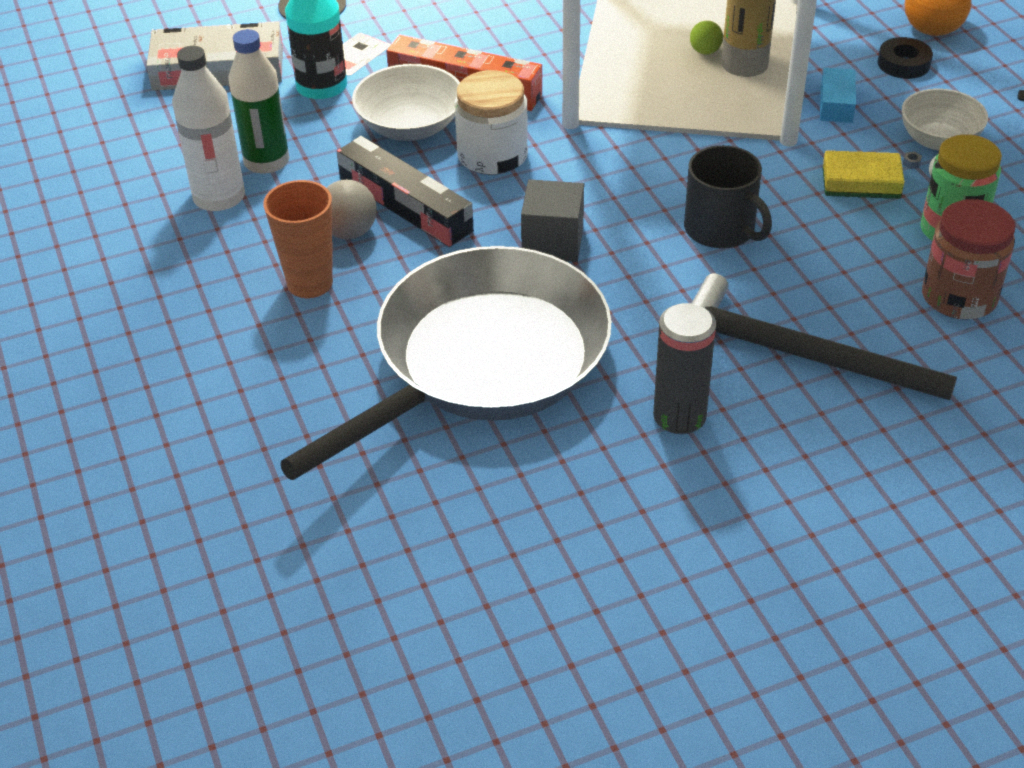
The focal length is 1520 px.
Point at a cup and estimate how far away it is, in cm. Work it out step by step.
Pixel: (303, 236)
Endpoints: (297, 180), (299, 296)
Size in the image = sqrt((299 - 297)^2 + (296 - 180)^2) = 116 px
Actual size: about 12.5 cm
Distance = focal length * actual size / size in the image = 1520 * 12.5 / 116 = 163.8 cm
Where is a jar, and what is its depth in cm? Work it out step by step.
Pixel: (969, 259)
Endpoints: (954, 317), (983, 200)
Size in the image = sqrt((983 - 954)^2 + (317 - 200)^2) = 121 px
Actual size: about 12.4 cm
Distance = focal length * actual size / size in the image = 1520 * 12.4 / 121 = 155.8 cm
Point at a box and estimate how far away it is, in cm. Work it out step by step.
Pixel: (407, 191)
Endpoints: (392, 211), (417, 170)
Size in the image = sqrt((417 - 392)^2 + (211 - 170)^2) = 48 px
Actual size: about 5.5 cm
Distance = focal length * actual size / size in the image = 1520 * 5.5 / 48 = 174.2 cm
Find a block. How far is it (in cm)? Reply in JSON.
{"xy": [838, 95], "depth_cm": 185.4}
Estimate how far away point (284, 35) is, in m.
2.023
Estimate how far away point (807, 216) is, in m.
1.735
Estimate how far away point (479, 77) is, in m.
1.774
